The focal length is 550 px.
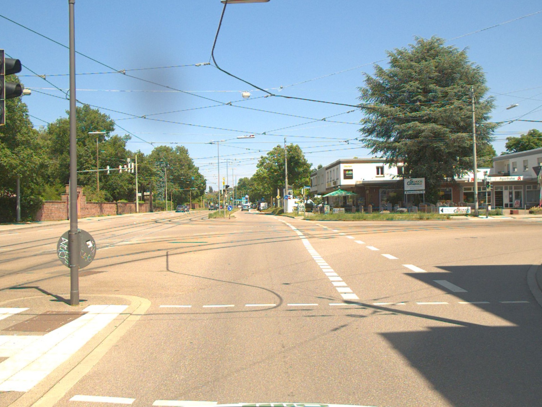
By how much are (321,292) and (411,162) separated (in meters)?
54.6

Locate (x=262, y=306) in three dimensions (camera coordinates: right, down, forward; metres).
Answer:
(-0.13, 1.48, 8.24)

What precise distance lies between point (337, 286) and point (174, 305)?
3.22m

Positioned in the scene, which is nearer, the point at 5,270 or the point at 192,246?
the point at 5,270

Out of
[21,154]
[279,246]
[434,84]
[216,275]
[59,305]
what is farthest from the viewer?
[434,84]

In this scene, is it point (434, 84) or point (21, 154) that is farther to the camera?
point (434, 84)

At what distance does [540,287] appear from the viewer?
9822 mm

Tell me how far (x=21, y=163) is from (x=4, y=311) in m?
42.7

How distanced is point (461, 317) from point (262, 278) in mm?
4739

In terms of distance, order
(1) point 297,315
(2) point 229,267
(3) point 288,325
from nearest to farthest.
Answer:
(3) point 288,325 < (1) point 297,315 < (2) point 229,267

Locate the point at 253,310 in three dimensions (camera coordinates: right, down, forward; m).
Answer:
(-0.25, 1.50, 8.03)

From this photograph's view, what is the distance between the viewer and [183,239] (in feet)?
78.7

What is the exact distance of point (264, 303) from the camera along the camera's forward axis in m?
8.50

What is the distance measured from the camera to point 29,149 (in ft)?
169

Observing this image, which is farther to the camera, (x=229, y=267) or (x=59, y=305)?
(x=229, y=267)

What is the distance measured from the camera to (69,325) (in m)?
6.91

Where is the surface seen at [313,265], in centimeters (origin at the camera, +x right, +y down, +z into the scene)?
(104, 146, 1354)

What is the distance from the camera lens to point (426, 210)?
55.3 m

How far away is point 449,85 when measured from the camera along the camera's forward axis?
57.7 m

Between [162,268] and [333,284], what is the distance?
4.82m

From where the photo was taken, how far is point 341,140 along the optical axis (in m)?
35.9

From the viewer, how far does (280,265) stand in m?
13.8

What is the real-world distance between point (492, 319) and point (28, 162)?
4636 cm
